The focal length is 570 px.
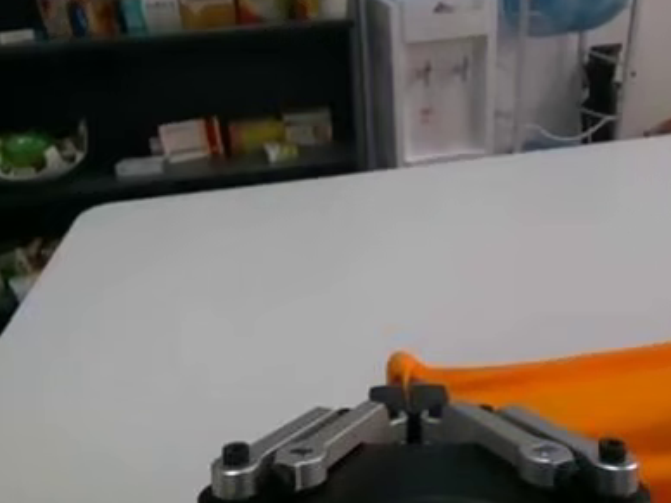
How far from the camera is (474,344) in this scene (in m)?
0.365

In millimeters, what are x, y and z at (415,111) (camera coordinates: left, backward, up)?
(-224, -1566, 385)

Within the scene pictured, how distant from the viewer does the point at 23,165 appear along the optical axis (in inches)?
62.92

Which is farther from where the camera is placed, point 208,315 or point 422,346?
point 208,315

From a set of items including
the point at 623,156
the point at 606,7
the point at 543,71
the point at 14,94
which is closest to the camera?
the point at 623,156

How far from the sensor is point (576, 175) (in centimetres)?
58.2

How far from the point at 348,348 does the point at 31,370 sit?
21.0cm

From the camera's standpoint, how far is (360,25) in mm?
1634

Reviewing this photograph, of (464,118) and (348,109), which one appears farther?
(348,109)

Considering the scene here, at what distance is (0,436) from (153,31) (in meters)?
1.493

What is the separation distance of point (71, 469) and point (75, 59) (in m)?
1.648

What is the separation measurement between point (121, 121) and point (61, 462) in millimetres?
1637

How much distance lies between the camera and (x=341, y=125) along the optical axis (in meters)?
1.845

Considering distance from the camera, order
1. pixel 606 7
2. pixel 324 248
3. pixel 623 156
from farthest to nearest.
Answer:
pixel 606 7 → pixel 623 156 → pixel 324 248

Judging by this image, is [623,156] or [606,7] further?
[606,7]

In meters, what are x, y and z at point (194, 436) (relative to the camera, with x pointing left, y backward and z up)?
(0.078, -0.322, -0.103)

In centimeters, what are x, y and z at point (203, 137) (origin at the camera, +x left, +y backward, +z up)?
(39.6, -175.8, 34.4)

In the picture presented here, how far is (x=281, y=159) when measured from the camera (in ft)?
5.491

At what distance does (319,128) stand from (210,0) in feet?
1.522

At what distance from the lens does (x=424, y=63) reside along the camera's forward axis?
149.5 cm

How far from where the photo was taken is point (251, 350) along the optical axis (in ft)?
1.260

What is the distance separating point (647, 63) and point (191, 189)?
1613 millimetres

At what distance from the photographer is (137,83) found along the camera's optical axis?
1.743 m
